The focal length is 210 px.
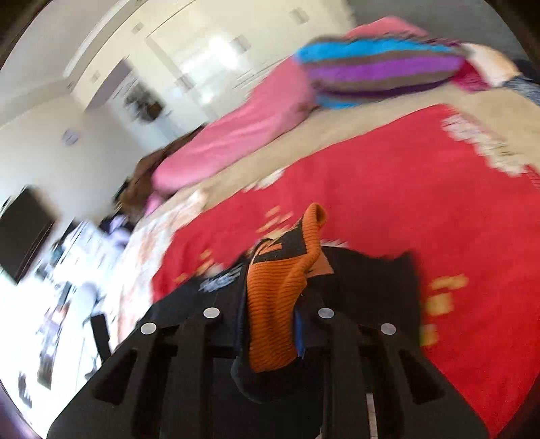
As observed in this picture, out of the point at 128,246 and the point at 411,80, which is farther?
the point at 128,246

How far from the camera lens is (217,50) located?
1.735 meters

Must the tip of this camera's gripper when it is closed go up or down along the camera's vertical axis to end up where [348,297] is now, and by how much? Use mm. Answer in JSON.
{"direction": "down", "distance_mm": 30}

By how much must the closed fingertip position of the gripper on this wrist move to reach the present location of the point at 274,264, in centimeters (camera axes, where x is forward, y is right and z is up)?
(-2.9, 0.2, 1.6)

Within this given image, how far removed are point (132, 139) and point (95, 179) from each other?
1.208m

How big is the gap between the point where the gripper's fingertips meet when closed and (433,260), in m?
0.203

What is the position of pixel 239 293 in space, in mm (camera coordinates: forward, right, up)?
(91, -13, -33)

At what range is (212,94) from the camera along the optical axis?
209.7cm

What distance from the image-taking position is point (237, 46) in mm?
1725

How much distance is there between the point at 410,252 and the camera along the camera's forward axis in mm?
210

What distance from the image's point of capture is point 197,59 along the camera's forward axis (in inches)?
69.65

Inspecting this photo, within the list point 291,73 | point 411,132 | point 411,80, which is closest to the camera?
point 411,132

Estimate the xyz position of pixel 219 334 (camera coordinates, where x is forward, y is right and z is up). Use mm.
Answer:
(70, -19, -43)

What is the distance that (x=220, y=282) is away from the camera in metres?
0.347

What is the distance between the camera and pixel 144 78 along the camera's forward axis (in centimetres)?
179.4

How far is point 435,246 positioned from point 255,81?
2.535 metres

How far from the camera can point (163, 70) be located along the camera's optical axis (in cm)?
178.2

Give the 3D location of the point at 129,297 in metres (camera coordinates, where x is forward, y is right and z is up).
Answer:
(0.570, -0.485, -0.261)

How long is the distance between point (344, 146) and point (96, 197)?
2.520 meters

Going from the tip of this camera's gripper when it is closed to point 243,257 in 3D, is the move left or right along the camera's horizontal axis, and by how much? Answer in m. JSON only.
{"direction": "left", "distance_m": 0.044}

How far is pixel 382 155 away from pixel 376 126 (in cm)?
15.8

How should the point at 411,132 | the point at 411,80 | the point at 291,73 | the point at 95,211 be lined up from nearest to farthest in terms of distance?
the point at 411,132, the point at 411,80, the point at 291,73, the point at 95,211

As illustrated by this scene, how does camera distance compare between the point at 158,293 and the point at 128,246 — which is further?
the point at 128,246

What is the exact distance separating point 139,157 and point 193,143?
2.559 meters

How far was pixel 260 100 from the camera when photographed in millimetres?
678

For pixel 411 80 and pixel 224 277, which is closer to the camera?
pixel 224 277

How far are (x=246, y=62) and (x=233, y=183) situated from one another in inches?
83.55
